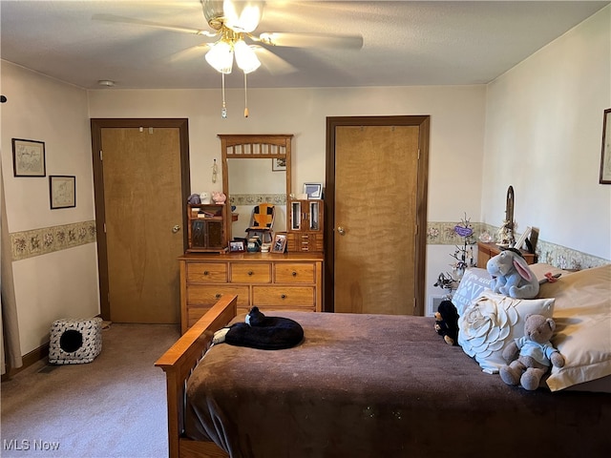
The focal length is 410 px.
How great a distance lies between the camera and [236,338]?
2.10 meters

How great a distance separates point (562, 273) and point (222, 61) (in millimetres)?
2043

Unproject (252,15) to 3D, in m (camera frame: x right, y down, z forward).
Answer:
(-0.24, -0.97, 1.86)

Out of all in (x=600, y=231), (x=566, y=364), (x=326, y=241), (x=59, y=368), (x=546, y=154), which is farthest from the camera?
(x=326, y=241)

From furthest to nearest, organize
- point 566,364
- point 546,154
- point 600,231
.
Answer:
point 546,154, point 600,231, point 566,364

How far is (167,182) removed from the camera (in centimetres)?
411

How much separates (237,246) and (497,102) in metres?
2.72

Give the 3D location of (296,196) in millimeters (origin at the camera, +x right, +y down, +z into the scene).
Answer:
(-91, -329, 4078)

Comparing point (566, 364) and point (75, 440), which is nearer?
point (566, 364)

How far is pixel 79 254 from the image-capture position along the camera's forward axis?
392 cm

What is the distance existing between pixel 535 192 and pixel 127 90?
3727 mm

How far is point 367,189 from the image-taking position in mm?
4012

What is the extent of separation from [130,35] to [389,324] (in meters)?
2.31

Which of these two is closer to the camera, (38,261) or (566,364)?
(566,364)

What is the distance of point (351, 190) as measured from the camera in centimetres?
402

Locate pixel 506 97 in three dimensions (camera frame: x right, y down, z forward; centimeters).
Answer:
(167, -109, 340)

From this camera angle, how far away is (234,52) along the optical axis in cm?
214

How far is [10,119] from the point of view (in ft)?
10.2

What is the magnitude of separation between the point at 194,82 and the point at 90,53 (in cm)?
101

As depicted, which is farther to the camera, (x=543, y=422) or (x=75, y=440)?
(x=75, y=440)

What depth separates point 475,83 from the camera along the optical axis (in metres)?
3.79

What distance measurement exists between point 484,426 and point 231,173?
10.4 feet

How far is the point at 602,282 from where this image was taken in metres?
1.83
